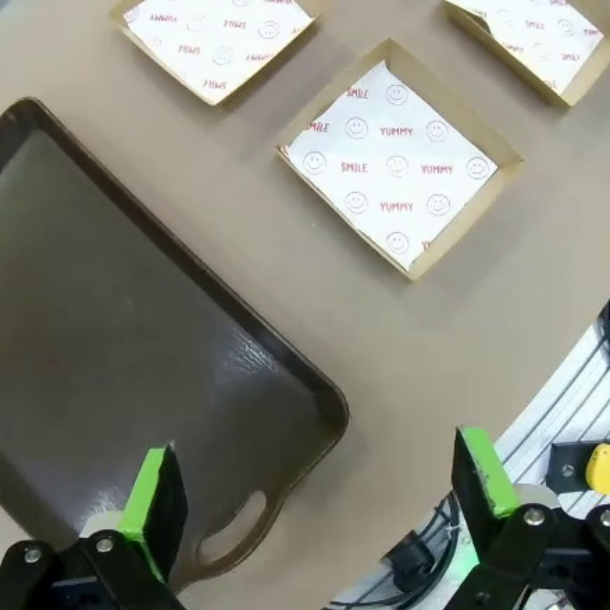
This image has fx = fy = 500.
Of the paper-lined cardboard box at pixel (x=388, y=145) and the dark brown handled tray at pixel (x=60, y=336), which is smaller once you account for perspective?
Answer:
paper-lined cardboard box
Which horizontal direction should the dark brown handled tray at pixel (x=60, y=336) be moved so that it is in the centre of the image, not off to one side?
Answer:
right
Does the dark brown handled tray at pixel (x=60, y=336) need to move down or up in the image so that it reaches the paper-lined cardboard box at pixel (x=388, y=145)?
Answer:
up
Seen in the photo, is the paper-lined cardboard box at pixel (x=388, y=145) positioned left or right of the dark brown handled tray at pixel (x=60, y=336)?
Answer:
right
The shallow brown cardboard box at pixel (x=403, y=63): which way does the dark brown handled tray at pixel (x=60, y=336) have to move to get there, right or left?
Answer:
right
